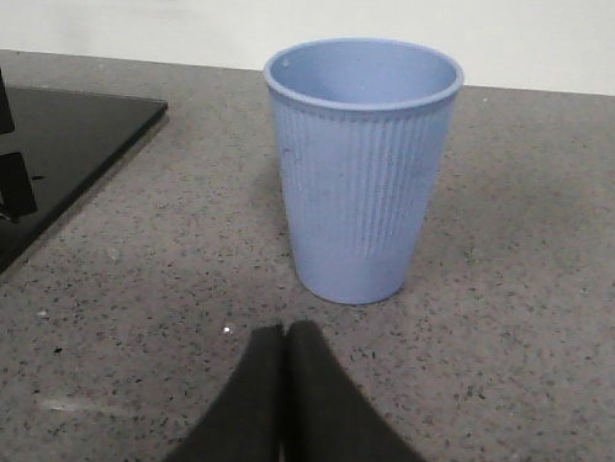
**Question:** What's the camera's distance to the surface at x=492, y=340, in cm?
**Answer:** 26.9 cm

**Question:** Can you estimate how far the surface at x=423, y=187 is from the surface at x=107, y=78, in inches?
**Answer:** 14.6 in

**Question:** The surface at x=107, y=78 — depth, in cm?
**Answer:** 52.4 cm

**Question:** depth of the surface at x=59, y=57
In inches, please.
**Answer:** 22.4 in

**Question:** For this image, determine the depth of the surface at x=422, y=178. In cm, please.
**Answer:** 24.6 cm

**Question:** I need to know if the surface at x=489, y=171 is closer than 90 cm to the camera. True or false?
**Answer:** true

